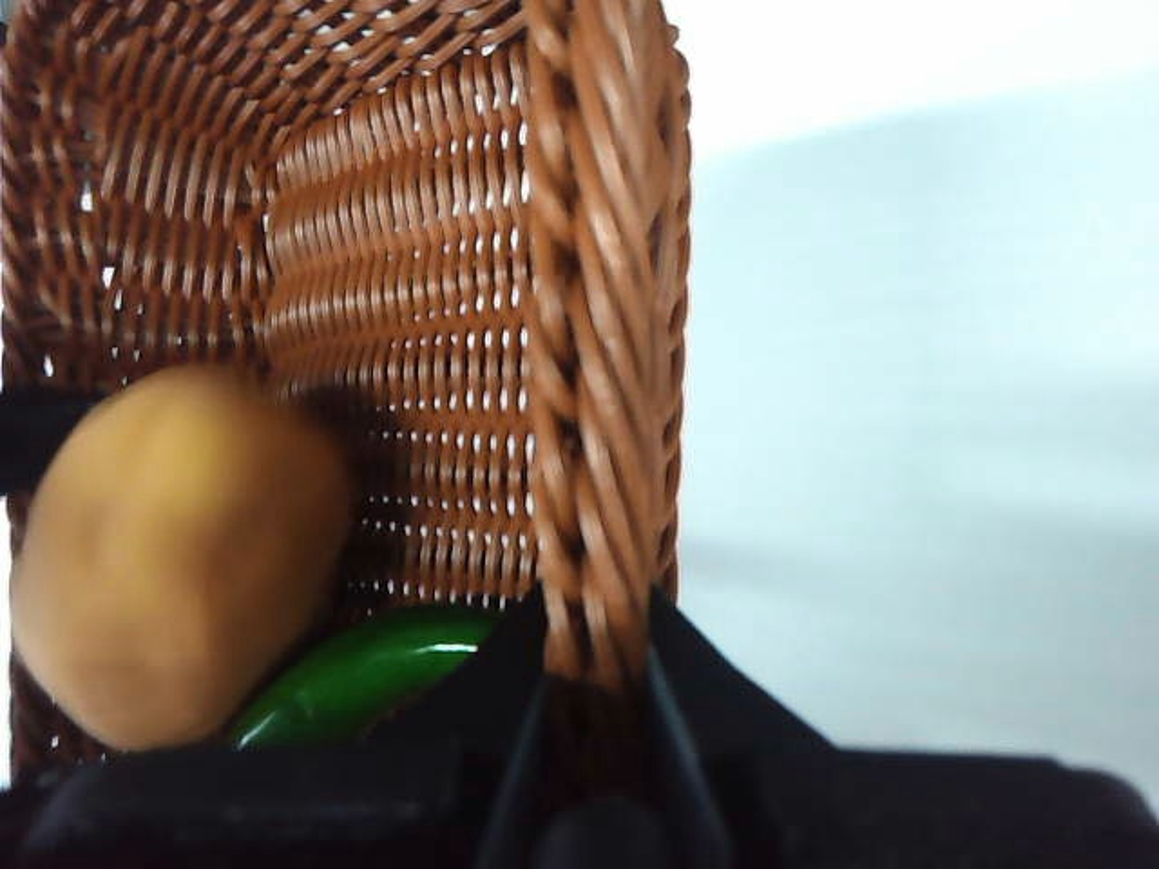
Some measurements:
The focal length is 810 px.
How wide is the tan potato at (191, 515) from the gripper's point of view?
Around 6.3 cm.
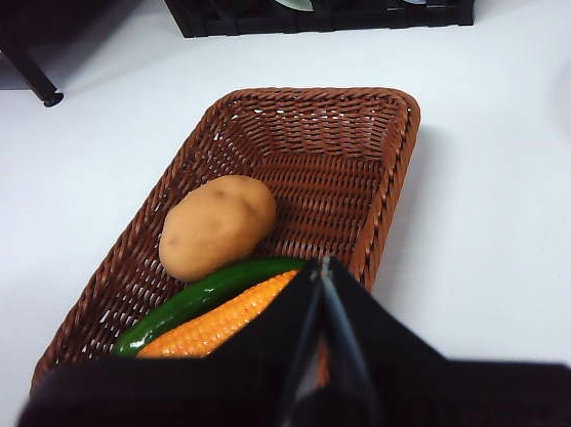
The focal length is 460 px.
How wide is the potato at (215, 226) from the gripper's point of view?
Around 6.2 cm.
